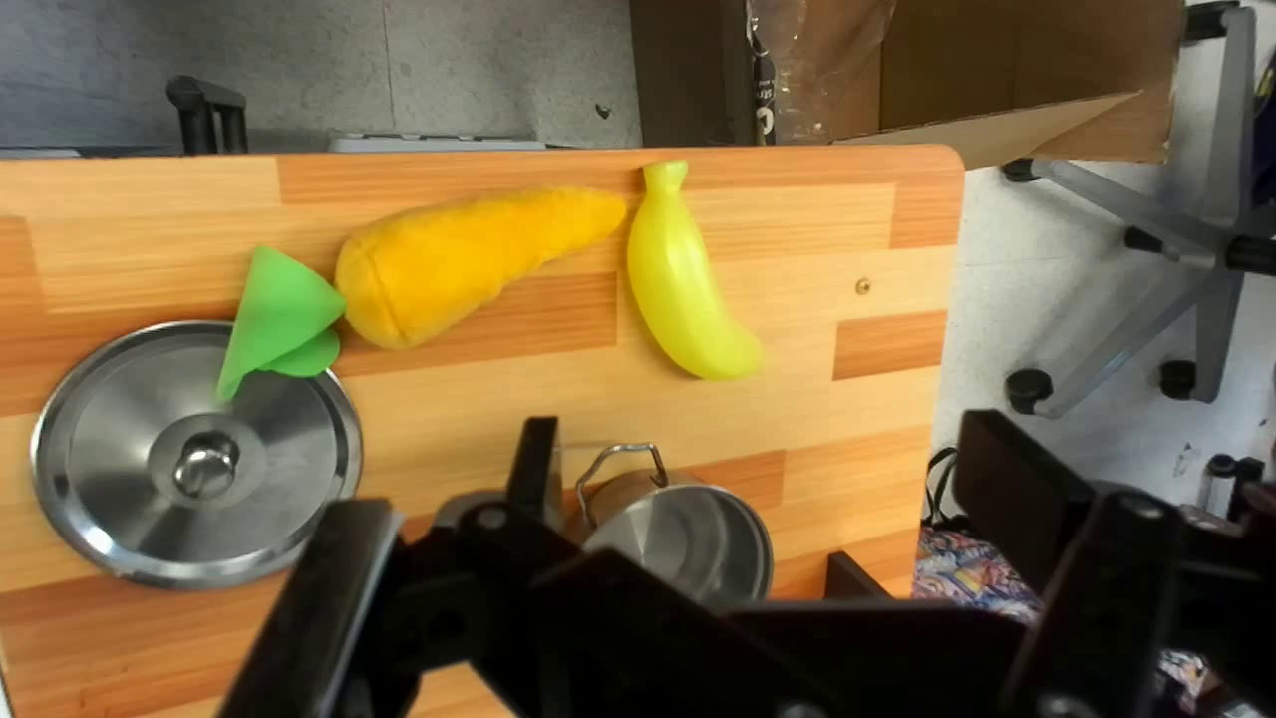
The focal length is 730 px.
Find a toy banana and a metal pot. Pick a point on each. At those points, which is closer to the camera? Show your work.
Toy banana: at (711, 345), depth ≈ 27.9 cm
Metal pot: at (675, 522), depth ≈ 31.9 cm
Depths: 27.9 < 31.9
Closer: toy banana
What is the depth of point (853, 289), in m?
0.32
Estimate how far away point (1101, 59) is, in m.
0.67
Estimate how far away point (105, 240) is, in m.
0.22
